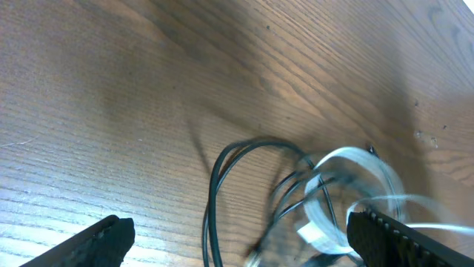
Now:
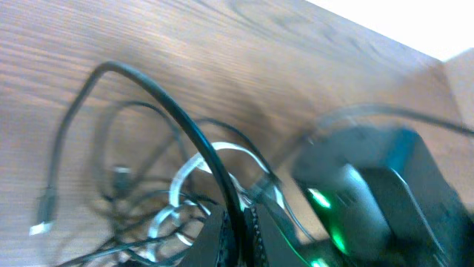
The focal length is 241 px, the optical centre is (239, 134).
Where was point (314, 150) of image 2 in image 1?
moved
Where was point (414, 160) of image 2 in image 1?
moved
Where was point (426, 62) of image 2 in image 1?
out of view
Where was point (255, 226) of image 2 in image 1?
on the gripper
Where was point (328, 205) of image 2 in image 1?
moved
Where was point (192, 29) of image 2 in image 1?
out of view
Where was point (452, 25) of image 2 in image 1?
out of view
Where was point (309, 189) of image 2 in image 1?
moved
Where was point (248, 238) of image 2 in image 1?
on the gripper
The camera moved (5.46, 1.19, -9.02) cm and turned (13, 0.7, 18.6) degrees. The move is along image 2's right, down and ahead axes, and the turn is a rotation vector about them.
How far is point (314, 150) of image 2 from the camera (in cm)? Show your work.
Same point in image 1: it moved, so can't triangulate
Depth by eye ≈ 14.3 cm
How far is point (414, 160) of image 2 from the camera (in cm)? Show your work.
Same point in image 1: it moved, so can't triangulate
Depth by eye ≈ 10.9 cm
